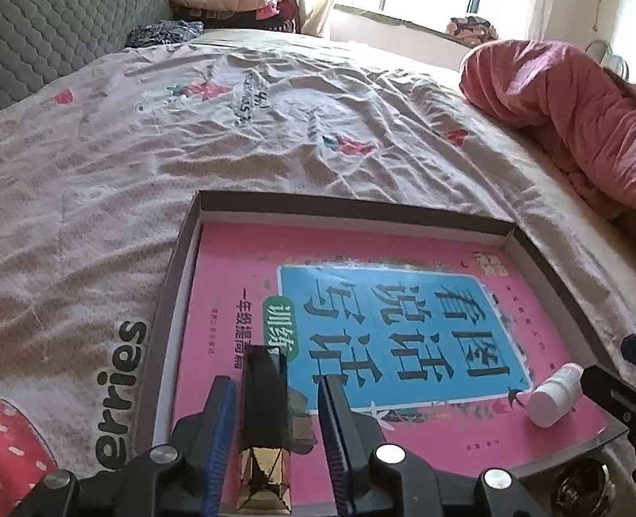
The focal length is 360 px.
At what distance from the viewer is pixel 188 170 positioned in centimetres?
34.0

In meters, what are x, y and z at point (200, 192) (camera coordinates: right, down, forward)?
(-0.090, -0.053, 0.266)

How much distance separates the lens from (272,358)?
170 mm

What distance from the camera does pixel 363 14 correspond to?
233.9 centimetres

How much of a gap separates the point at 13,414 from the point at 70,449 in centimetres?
4.3

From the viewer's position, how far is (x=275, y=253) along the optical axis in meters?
0.264

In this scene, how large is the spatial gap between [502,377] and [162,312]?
8.46 inches

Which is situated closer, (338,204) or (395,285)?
(395,285)

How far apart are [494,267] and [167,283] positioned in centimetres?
27.6

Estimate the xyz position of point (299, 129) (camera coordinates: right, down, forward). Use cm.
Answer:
(-2.1, -17.3, 45.9)

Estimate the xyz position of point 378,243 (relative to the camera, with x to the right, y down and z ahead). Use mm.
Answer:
(50, -12, 297)

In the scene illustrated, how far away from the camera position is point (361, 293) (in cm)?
24.7

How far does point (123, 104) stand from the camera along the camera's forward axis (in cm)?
45.3

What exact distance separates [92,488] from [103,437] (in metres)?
0.102

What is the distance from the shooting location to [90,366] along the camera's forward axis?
165 mm

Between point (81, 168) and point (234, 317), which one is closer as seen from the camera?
point (234, 317)

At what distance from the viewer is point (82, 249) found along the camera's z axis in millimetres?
223

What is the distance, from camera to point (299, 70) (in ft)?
2.271

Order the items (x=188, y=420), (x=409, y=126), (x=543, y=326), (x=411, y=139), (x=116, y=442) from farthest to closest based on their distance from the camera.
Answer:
(x=409, y=126) → (x=411, y=139) → (x=543, y=326) → (x=116, y=442) → (x=188, y=420)

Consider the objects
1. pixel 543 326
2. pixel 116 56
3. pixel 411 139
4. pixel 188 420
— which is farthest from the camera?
pixel 116 56

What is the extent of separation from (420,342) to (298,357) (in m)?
0.081

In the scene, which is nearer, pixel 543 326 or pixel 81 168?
pixel 543 326

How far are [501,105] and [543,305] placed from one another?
79.0 centimetres
